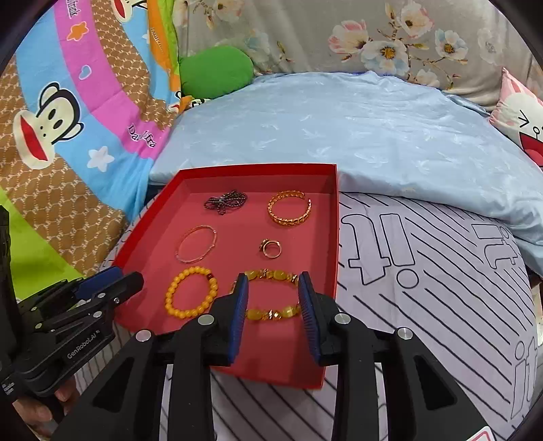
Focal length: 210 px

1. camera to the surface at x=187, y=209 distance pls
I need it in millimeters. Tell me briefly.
Roughly 308mm.
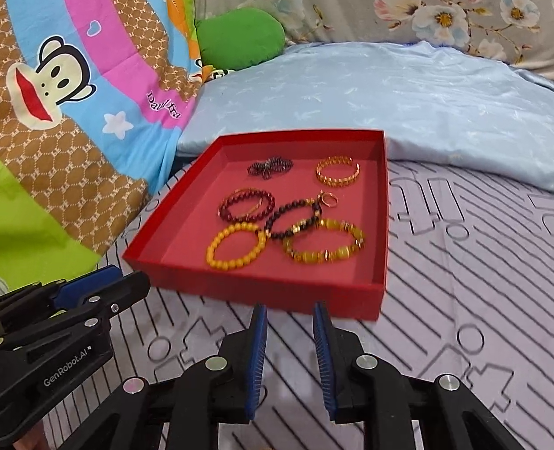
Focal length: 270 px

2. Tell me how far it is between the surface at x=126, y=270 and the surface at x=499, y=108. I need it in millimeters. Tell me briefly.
About 701mm apart.
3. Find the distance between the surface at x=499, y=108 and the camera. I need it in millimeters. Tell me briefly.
Close to 377mm.
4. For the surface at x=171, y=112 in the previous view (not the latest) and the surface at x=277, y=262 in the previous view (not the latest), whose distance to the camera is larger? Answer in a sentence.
The surface at x=171, y=112 in the previous view (not the latest) is the more distant one.
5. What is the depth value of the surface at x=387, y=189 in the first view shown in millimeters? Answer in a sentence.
It's about 243mm away.
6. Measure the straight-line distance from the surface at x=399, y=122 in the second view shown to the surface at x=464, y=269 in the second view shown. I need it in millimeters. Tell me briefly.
Somewhere around 247mm.
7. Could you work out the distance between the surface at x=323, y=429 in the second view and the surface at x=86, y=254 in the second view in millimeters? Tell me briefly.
About 386mm apart.
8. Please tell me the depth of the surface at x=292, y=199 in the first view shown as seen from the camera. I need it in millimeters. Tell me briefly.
Looks like 281mm.
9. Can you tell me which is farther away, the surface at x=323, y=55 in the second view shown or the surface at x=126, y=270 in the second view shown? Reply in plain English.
The surface at x=323, y=55 in the second view shown, by depth.
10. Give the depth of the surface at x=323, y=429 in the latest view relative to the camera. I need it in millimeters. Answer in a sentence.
It's 144mm away.
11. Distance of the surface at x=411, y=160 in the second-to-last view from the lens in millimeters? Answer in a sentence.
The depth is 257mm.
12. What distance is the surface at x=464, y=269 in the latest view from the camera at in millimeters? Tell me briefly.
Estimated at 205mm.
